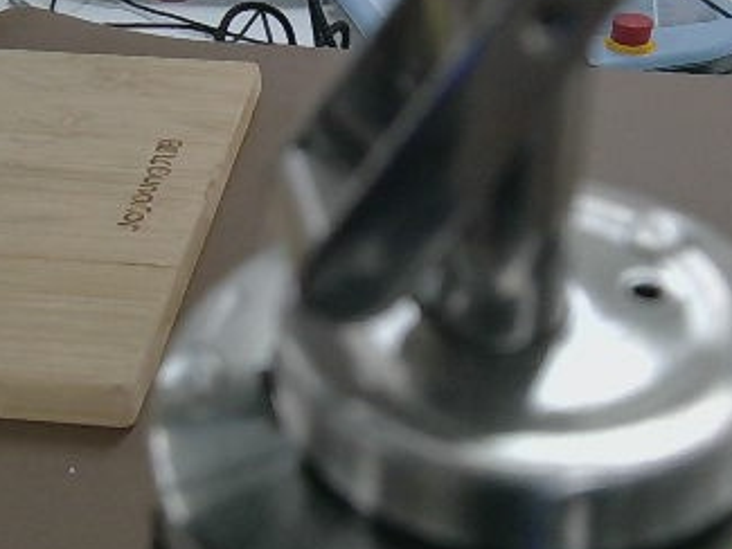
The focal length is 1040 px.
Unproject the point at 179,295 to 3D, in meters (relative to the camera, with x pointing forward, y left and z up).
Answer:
(0.362, 0.065, -0.007)

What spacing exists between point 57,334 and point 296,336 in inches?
8.42

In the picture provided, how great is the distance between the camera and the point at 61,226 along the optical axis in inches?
14.99

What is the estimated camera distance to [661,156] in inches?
18.48

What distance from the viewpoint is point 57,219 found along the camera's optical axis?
385 mm

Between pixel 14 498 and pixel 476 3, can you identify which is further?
pixel 14 498

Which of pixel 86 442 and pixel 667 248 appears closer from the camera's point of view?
pixel 667 248

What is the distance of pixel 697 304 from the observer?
14.3cm

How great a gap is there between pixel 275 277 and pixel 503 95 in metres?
0.061

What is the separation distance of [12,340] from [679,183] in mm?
282

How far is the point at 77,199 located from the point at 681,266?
0.965 feet

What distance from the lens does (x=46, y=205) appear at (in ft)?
1.286

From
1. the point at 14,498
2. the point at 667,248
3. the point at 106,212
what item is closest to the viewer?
the point at 667,248

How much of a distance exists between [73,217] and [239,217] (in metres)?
0.067

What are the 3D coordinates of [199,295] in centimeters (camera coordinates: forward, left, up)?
(37.5, 6.0, -0.8)

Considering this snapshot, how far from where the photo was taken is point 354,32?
0.800 m

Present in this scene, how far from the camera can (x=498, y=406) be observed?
129 millimetres

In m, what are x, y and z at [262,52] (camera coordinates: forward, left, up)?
(0.549, 0.055, 0.118)

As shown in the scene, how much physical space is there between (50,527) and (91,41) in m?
0.324

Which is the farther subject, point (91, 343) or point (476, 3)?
point (91, 343)

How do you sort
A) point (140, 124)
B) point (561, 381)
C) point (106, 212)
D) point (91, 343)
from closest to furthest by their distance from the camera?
point (561, 381)
point (91, 343)
point (106, 212)
point (140, 124)

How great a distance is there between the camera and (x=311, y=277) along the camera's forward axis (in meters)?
0.127

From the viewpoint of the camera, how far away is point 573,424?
0.127 metres
